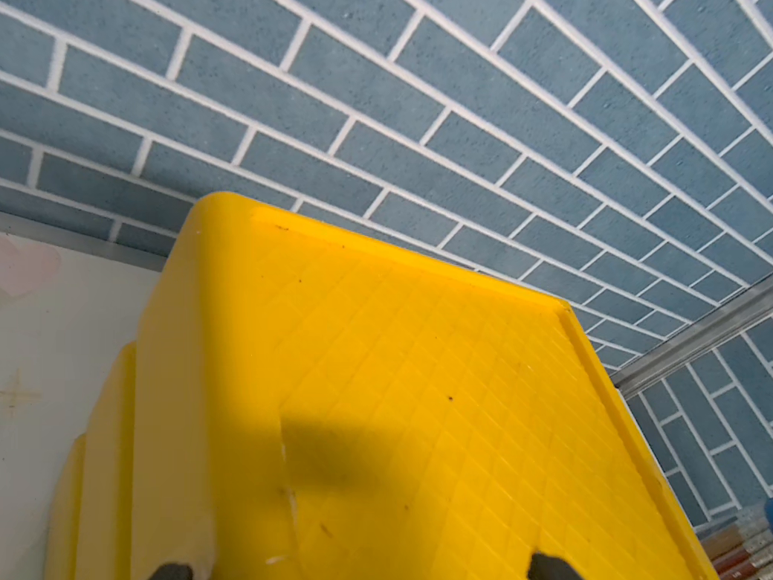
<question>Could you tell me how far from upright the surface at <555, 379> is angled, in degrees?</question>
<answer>about 88 deg</answer>
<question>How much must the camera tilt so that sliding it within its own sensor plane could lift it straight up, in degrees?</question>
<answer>about 36 deg</answer>
